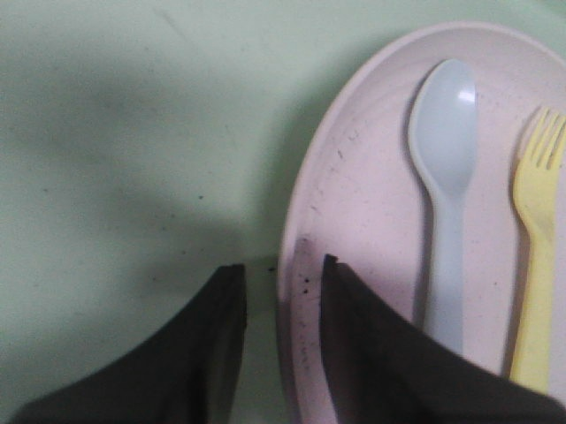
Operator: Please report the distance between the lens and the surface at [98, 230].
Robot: around 0.115 metres
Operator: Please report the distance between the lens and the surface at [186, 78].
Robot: around 0.132 metres
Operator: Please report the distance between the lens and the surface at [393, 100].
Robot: around 0.161 metres
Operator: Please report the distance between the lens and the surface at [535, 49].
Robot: around 0.175 metres
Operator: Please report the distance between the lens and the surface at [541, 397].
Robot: around 0.062 metres
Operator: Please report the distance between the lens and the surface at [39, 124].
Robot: around 0.112 metres
